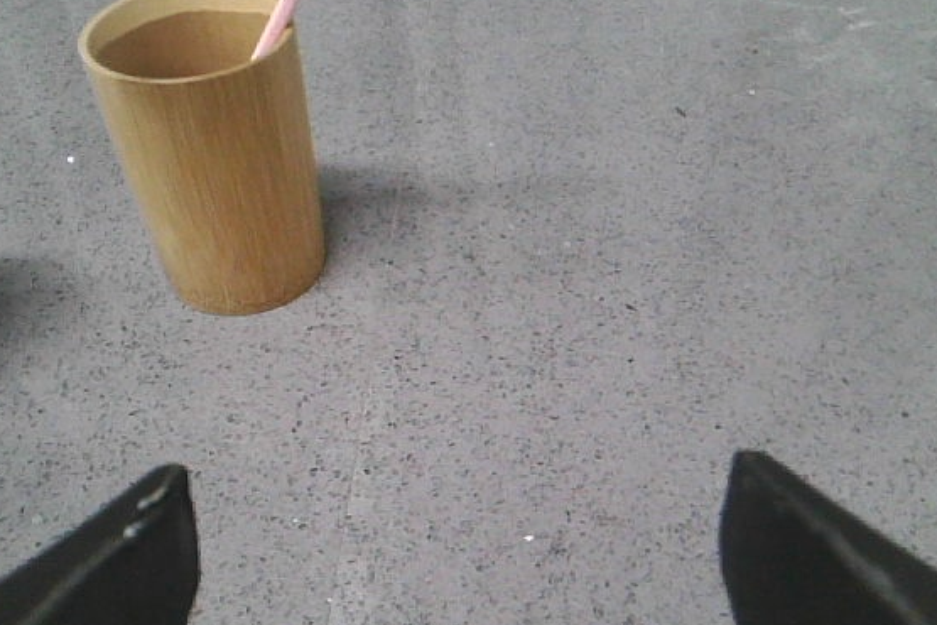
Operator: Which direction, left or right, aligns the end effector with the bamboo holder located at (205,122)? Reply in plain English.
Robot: The bamboo holder lies to the gripper's left.
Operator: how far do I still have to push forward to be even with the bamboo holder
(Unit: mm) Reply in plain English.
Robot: Measured along the approach axis, the fingertips are short of the bamboo holder by 217 millimeters.
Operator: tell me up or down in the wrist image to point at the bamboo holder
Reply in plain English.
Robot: To aim directly at the bamboo holder, the end effector must shift, in its own camera frame, up.
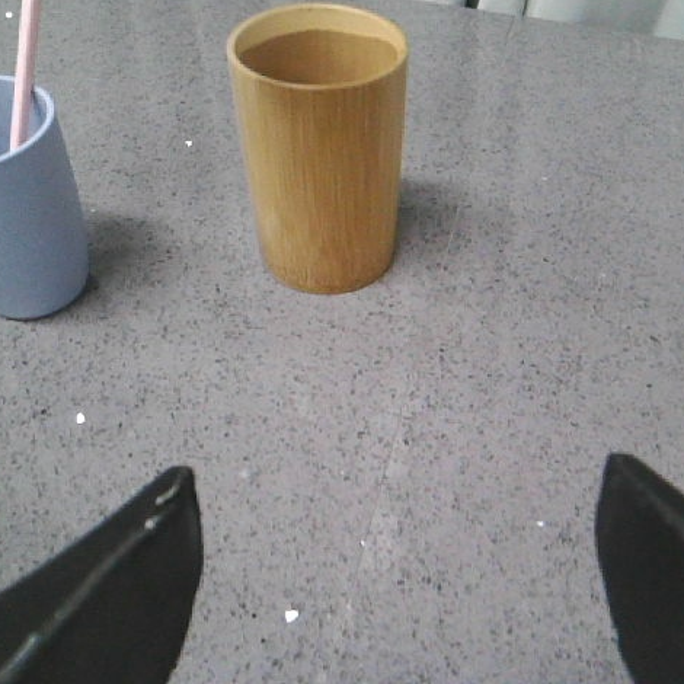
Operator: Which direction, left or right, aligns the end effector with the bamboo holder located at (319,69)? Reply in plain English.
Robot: The bamboo holder lies to the gripper's left.
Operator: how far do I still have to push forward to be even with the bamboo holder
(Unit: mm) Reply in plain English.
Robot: Measured along the approach axis, the fingertips are short of the bamboo holder by 291 millimeters.
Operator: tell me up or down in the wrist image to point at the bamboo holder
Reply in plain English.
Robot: To aim directly at the bamboo holder, the end effector must shift, in its own camera frame, up.
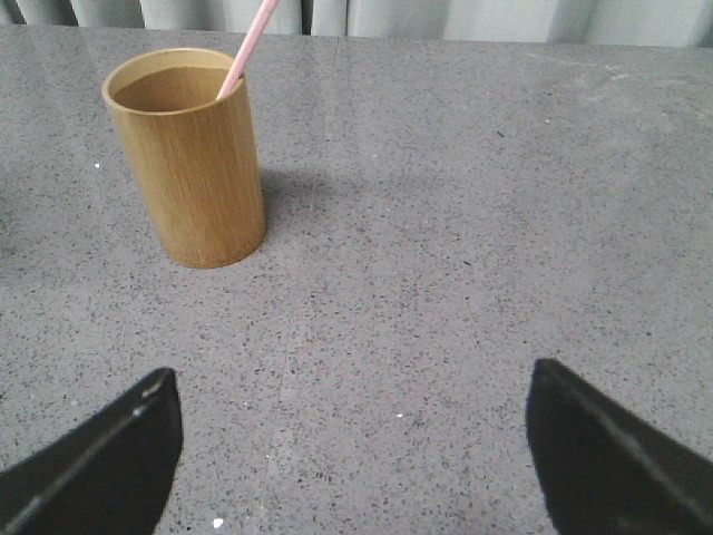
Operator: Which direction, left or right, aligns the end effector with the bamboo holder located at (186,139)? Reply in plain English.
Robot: The bamboo holder lies to the gripper's left.
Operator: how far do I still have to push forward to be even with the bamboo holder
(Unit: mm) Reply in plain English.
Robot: Measured along the approach axis, the fingertips are short of the bamboo holder by 216 millimeters.
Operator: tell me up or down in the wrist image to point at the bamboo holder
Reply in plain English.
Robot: To aim directly at the bamboo holder, the end effector must shift, in its own camera frame, up.
